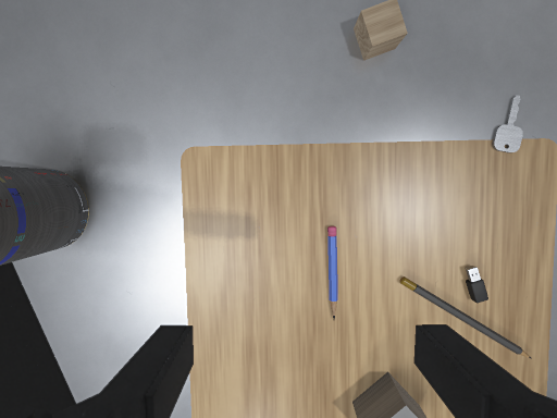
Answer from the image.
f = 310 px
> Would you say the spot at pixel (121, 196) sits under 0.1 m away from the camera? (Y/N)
N
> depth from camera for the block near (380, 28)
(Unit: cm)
roughly 24.2 cm
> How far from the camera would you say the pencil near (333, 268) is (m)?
roughly 0.279 m
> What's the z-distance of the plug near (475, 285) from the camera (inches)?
roughly 10.8 in
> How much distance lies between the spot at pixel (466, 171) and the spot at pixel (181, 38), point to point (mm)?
roughly 278 mm
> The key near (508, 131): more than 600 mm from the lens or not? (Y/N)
N
